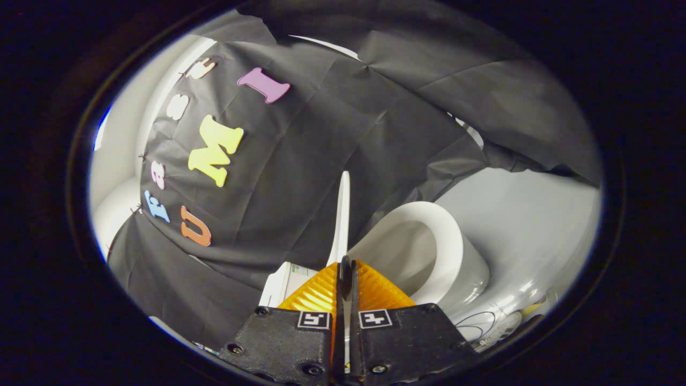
Looking through the camera, the spot at pixel (327, 72) is about 26.3 in away.
Comparing how far the spot at pixel (381, 286) and the spot at pixel (466, 183) are from the camera, the farther is the spot at pixel (466, 183).
The spot at pixel (238, 114) lies at roughly 28.4 in from the camera.
From the spot at pixel (381, 286) to the spot at pixel (466, 183) it is 38.6 in.
The spot at pixel (409, 307) and the spot at pixel (217, 283) are 65.0 in apart.
Measured from the camera, the spot at pixel (217, 283) is 37.3 in away.
Measured from the camera, the spot at pixel (409, 307) is 2.7 in away.
